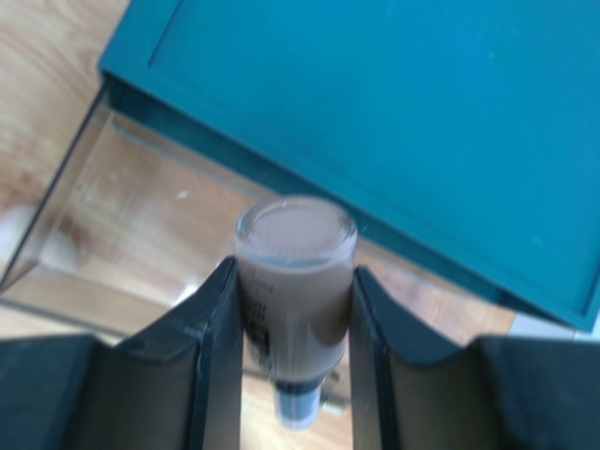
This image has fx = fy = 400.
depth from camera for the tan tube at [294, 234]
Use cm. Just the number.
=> 11.9
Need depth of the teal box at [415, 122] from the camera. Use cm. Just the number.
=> 20.4
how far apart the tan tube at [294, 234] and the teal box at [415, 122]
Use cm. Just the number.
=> 11.8
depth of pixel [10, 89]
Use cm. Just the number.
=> 26.5
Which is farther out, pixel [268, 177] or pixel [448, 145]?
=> pixel [268, 177]
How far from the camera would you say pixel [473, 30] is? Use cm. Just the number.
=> 21.5
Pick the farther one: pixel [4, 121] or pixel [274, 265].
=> pixel [4, 121]
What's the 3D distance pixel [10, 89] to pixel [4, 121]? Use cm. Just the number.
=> 2.2
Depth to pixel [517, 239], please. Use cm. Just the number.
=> 24.1
